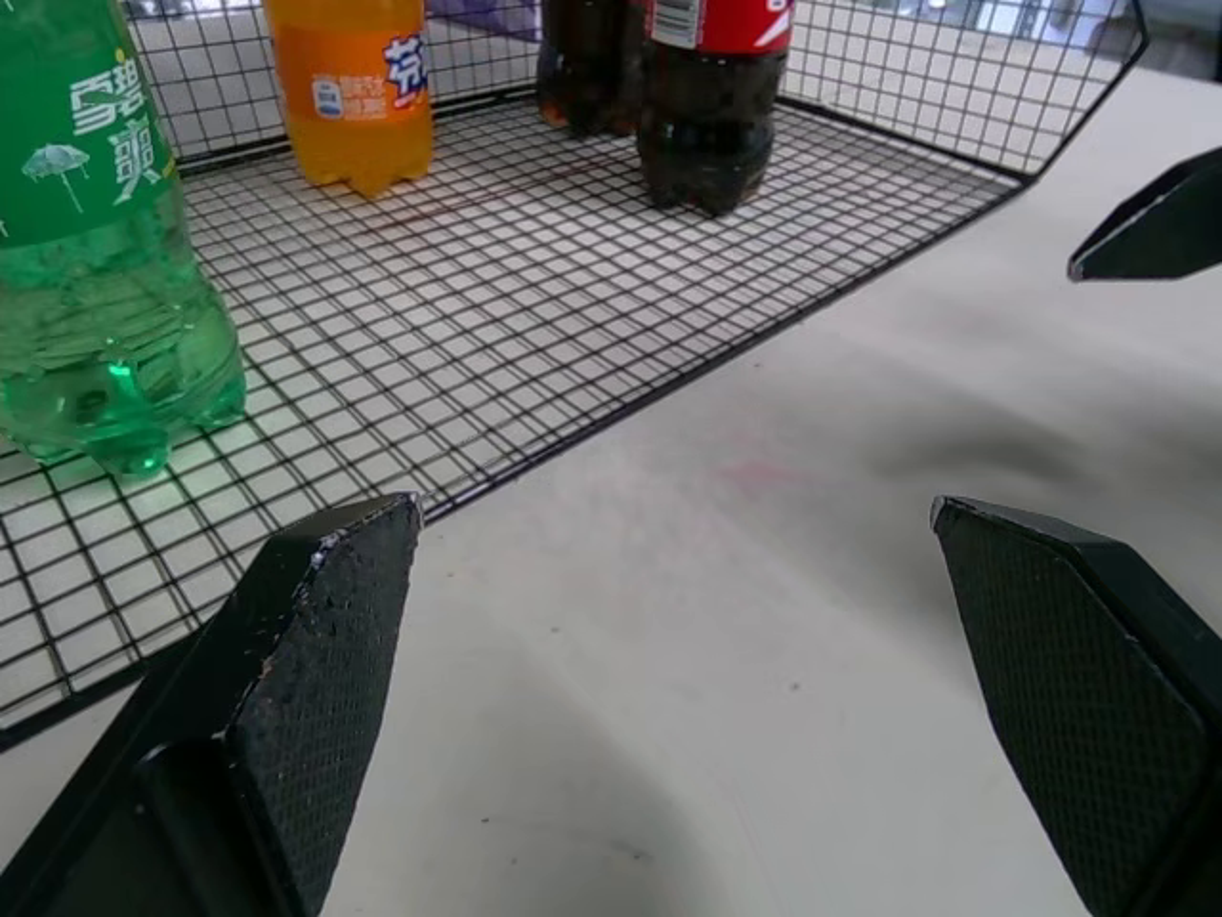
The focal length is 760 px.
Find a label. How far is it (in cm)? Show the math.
Pixel: (363, 77)
Edge pixels: (280, 73), (427, 79)
Span in pixels = sqrt((427 - 280)^2 + (79 - 73)^2) = 147 px
Physical span: about 5.9 cm
Distance = focal length * physical span / span in pixels = 760 * 5.9 / 147 = 30.5 cm
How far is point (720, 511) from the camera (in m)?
0.196
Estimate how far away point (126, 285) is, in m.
0.174
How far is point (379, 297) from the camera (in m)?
0.275
